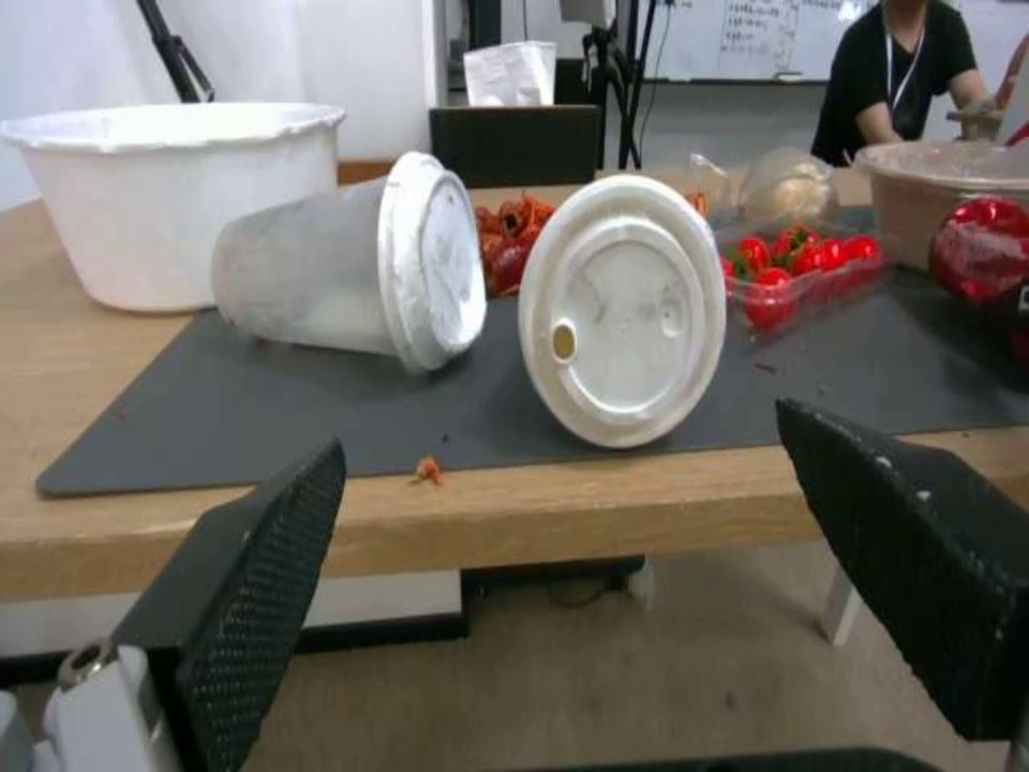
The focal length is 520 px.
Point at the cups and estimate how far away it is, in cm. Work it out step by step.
Position in the image: (623, 312)
Edge pixels: (518, 312), (726, 312)
Size in the image = 726 − 518 = 208 px
True size ≈ 8.8 cm
Depth = focal length × true size ÷ size in the image = 520 × 8.8 ÷ 208 = 22.0 cm
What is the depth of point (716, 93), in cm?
271.5
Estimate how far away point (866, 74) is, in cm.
176.7
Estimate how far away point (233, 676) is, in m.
0.078
